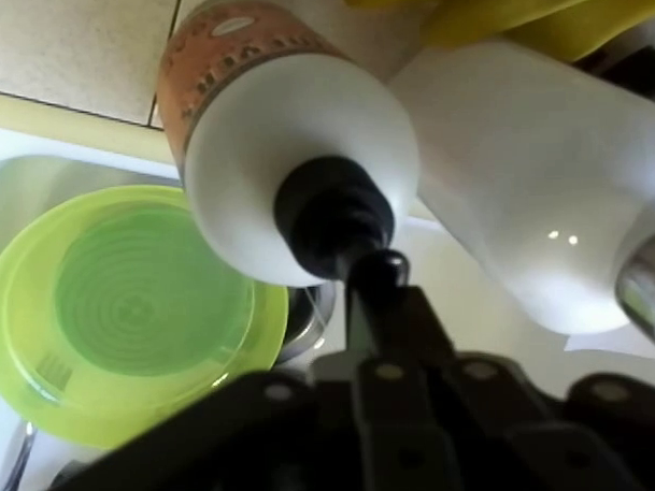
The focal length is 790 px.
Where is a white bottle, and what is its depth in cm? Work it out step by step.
Position in the image: (564, 170)
Edges: (463, 245), (622, 90)
Apparent size = √((622 − 463)² + (245 − 90)²) = 222 px
Actual size ≈ 6.4 cm
Depth = focal length × actual size / apparent size = 790 × 6.4 / 222 = 22.8 cm
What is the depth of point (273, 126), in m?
0.208
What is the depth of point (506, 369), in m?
0.129
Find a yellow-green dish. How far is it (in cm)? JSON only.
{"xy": [124, 320], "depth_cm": 49.8}
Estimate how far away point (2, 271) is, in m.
0.449
